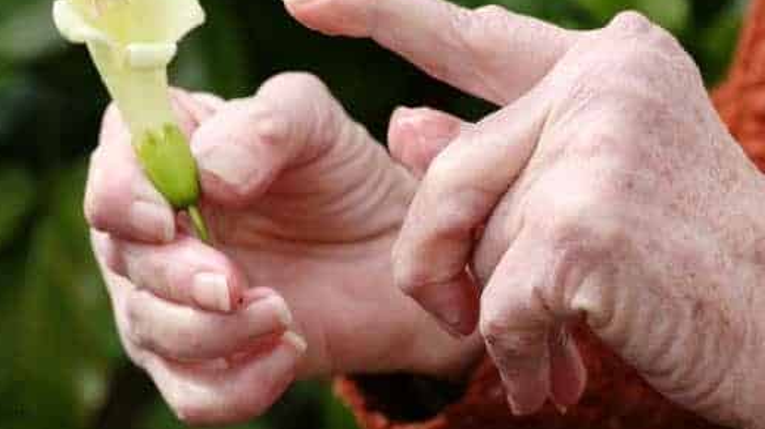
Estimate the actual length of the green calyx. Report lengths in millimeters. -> Roughly 26 mm.
